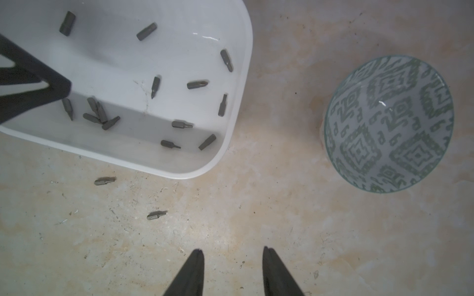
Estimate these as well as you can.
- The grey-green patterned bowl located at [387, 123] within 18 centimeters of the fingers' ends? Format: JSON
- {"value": false}
